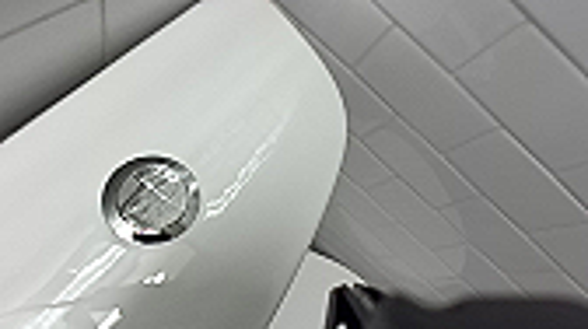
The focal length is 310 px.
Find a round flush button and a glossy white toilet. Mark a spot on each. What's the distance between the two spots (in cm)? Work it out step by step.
Round flush button: pixel (152, 190), depth ≈ 21.2 cm
Glossy white toilet: pixel (211, 110), depth ≈ 25.0 cm
Gap across the image ≈ 6.9 cm
Depth gap = 25.0 − 21.2 = 3.8 cm
Straight-line distance = √(gap across the image² + depth gap²) = √(6.9² + 3.8²) = 7.9 cm
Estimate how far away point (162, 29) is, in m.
0.267
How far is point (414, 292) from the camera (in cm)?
62.8
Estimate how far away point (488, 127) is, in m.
0.336
